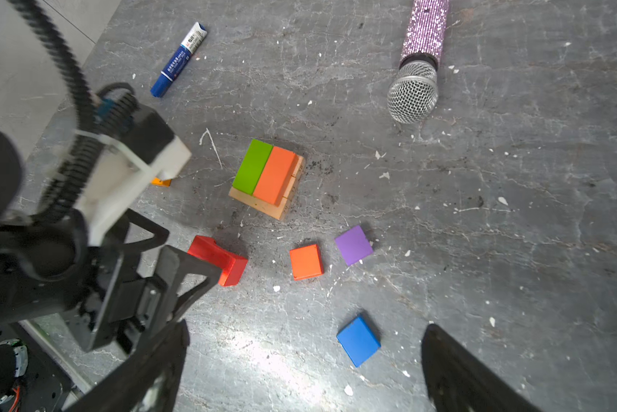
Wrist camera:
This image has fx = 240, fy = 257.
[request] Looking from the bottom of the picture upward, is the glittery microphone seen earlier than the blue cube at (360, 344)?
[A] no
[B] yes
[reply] [A]
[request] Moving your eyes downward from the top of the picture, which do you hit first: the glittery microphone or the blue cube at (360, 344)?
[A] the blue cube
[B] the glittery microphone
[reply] [B]
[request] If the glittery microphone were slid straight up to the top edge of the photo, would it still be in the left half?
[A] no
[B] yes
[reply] [A]
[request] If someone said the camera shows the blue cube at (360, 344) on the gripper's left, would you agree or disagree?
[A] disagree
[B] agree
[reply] [A]
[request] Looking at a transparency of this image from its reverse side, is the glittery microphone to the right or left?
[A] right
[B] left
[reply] [B]
